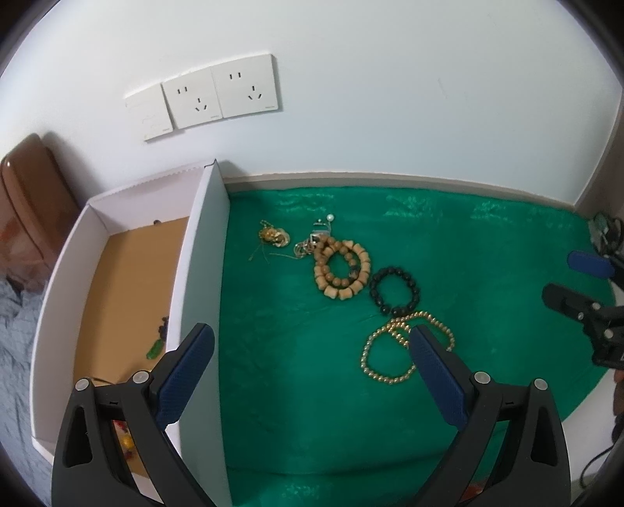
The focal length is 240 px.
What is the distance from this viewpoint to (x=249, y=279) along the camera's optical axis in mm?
330

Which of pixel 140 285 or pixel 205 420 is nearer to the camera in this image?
pixel 205 420

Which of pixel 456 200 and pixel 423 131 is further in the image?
pixel 456 200

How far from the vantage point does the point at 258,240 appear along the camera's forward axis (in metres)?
0.371

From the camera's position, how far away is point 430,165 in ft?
1.237

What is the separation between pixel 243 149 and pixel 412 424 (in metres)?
0.455

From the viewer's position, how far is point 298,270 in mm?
338

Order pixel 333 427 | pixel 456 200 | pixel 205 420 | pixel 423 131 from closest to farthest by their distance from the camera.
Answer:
pixel 205 420 → pixel 333 427 → pixel 423 131 → pixel 456 200

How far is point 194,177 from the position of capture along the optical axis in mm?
346

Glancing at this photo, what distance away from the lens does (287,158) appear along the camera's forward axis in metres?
0.374

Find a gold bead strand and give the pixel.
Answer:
(405, 347)

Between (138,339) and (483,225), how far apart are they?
24.70 inches

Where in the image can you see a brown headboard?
(27, 195)

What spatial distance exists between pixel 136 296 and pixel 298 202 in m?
0.315

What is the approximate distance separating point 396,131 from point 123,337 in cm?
53.4

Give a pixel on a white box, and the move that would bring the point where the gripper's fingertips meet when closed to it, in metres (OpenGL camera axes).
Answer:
[204,249], offset (-0.130, 0.045, -0.148)

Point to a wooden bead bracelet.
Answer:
(343, 269)

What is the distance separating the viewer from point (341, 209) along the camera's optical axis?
15.57 inches

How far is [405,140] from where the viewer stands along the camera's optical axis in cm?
34.2

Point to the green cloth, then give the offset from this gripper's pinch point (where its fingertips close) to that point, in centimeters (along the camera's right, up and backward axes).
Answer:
(296, 370), offset (-1.5, -9.6, -12.8)

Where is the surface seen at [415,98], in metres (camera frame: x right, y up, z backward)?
(0.159, 0.241, -0.280)

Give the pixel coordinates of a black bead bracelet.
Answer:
[394, 290]

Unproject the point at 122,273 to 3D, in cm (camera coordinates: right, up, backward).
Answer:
(-33.9, -2.8, -33.8)
